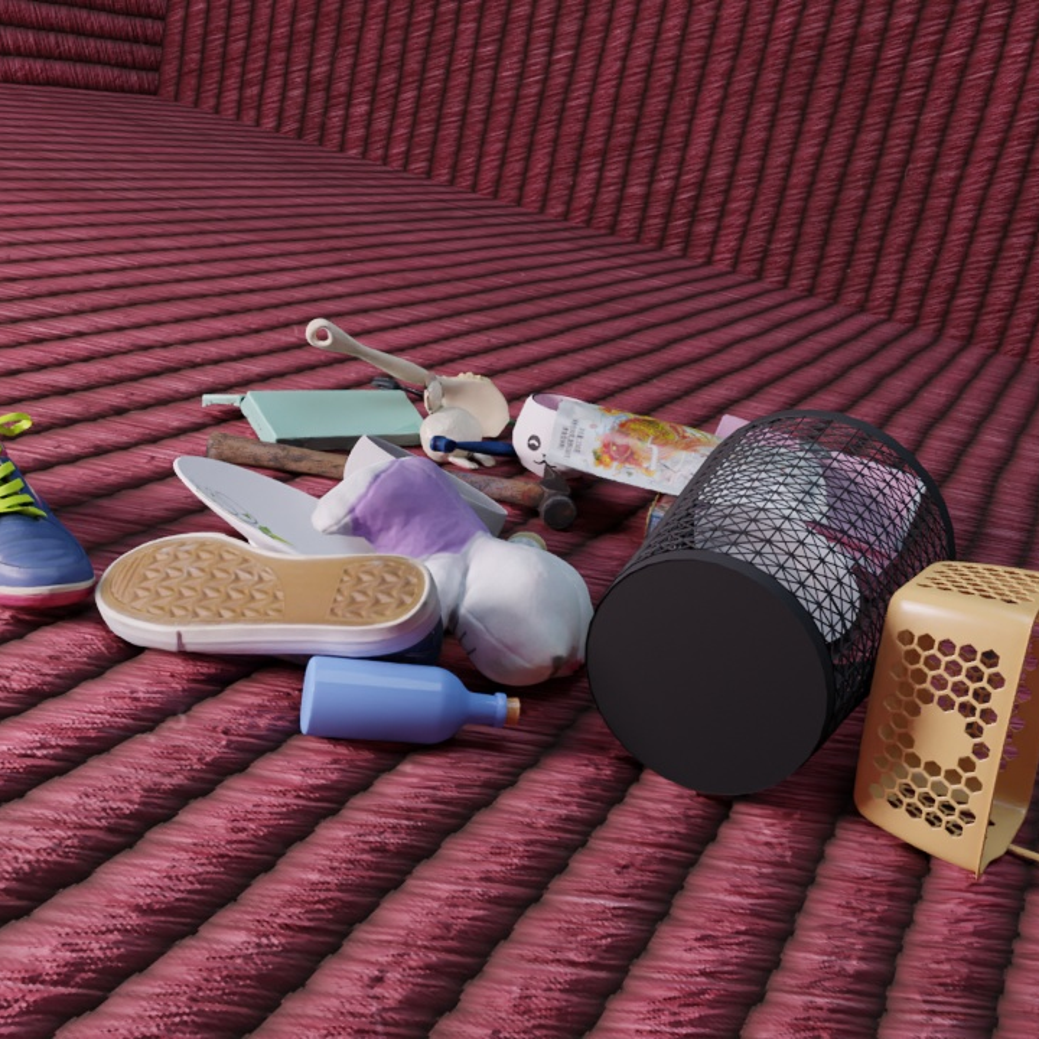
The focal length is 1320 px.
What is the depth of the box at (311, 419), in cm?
131.9
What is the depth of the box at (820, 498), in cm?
134.1
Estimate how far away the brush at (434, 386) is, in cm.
135.0
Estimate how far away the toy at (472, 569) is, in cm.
92.7
